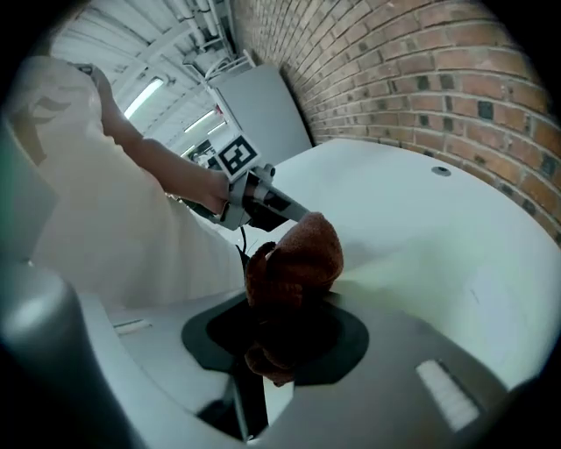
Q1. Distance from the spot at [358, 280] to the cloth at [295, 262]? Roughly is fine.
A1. 6 inches.

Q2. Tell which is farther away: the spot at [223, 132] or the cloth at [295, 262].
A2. The spot at [223, 132].

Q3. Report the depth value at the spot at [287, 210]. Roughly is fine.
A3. 8 inches.

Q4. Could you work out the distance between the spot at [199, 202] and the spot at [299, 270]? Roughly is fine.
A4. 9 inches.

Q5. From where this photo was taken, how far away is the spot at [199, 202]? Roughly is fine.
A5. 9 inches.

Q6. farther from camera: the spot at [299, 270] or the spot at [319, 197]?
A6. The spot at [319, 197].

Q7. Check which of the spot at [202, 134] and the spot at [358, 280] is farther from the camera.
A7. The spot at [202, 134].

